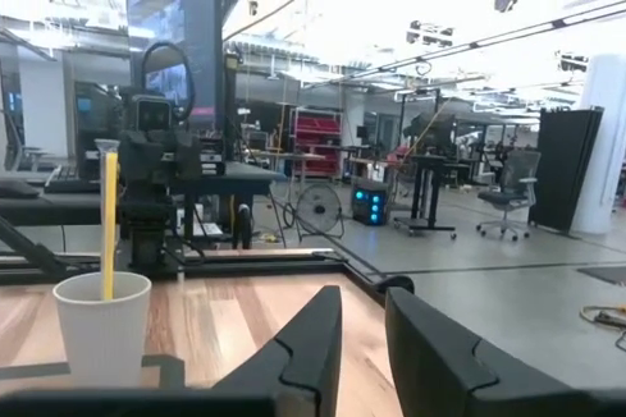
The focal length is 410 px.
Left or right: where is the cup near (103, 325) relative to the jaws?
left

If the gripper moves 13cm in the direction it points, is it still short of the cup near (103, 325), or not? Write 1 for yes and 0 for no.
1

